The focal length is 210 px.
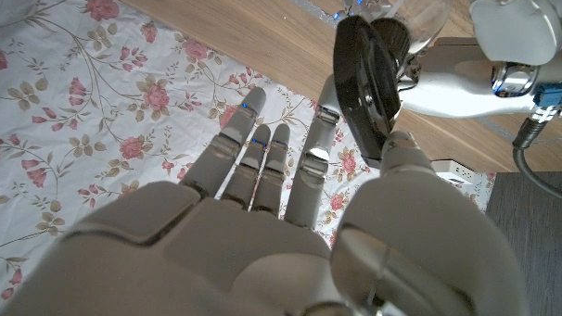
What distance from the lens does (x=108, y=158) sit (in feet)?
1.580

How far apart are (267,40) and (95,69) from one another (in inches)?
15.59

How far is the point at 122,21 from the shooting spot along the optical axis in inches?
19.74

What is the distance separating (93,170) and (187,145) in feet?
0.668

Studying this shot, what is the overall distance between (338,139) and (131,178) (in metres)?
0.582

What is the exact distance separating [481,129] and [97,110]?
0.936m

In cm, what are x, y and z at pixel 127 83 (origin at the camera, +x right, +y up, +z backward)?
(-36.6, 16.3, -50.2)

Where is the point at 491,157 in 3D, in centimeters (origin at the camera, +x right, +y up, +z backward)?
(65.7, 0.2, -63.6)

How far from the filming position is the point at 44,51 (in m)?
0.448

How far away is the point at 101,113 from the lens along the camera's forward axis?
0.483m

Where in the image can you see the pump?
[364, 83]

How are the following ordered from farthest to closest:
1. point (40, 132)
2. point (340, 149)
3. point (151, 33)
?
point (340, 149)
point (151, 33)
point (40, 132)

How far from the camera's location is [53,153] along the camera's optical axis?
450 mm

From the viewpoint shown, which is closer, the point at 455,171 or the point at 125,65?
the point at 125,65

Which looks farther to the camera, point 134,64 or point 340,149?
point 340,149

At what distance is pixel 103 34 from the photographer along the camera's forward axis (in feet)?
1.600

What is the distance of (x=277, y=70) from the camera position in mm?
553

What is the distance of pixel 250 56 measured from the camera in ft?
1.746
